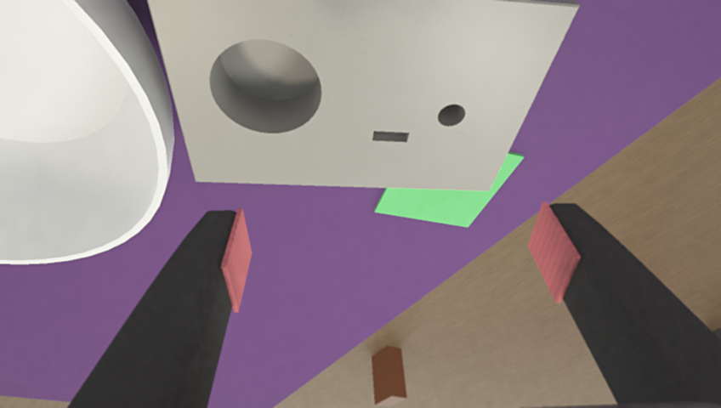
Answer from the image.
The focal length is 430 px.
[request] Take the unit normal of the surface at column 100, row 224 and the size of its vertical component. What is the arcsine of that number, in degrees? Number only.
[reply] 7
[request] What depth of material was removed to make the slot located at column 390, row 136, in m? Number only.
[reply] 0.004
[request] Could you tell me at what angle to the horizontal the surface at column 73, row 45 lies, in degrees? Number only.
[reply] 0
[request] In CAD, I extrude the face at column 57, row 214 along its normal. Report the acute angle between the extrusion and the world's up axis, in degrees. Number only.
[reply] 69
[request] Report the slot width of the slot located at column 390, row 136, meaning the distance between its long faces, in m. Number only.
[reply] 0.004
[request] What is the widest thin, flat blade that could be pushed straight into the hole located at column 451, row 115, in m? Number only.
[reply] 0.009
